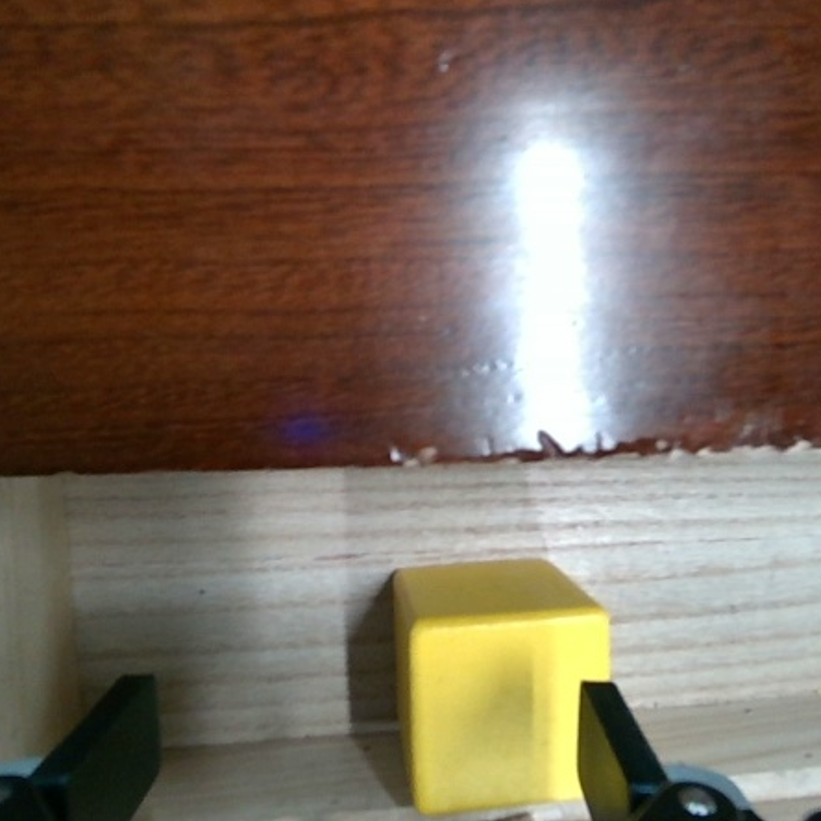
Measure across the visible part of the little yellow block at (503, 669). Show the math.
True size ≈ 6.3 cm
Edges: (496, 563), (513, 805)
Apparent size = √((513 - 496)² + (805 - 563)²) = 243 px
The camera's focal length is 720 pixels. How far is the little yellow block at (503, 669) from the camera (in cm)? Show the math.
Depth = focal length × true size / apparent size = 720 × 6.3 / 243 = 18.7 cm
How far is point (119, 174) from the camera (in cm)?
11.6
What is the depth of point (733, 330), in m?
0.130
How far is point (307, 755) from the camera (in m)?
0.207
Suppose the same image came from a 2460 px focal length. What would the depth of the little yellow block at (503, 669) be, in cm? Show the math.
Depth = focal length × true size / apparent size = 2460 × 6.3 / 243 = 63.8 cm
